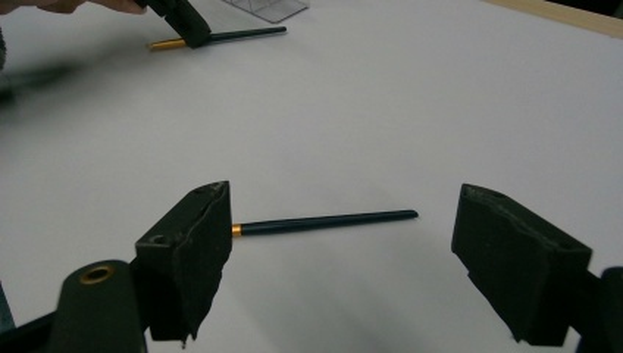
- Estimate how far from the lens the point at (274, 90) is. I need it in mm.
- about 289 mm
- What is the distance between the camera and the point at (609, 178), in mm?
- about 205 mm
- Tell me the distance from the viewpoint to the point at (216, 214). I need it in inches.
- about 3.3 in
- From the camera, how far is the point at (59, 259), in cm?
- about 19.9 cm
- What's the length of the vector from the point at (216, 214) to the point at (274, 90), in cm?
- about 22.3 cm
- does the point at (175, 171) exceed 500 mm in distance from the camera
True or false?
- false
